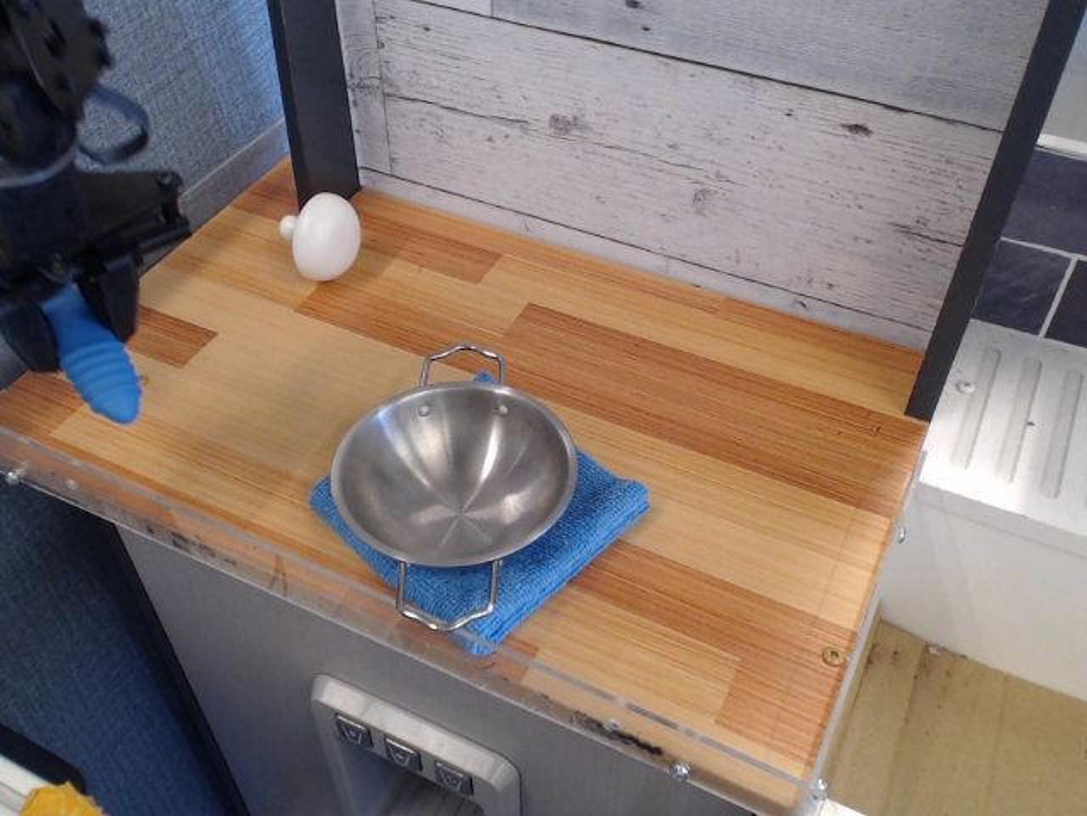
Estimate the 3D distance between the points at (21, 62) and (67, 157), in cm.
3.6
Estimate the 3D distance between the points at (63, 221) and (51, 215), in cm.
0.6
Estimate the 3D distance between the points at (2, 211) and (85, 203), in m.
0.04
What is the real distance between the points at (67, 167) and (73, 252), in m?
0.04
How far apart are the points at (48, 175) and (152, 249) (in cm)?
7.6
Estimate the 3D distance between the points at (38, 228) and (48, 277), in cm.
3.3
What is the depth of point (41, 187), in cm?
33.0
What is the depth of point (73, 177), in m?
0.34
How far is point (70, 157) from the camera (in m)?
0.32
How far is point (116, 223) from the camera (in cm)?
36.4
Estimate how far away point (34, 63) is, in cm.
28.4
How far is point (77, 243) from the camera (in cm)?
35.7
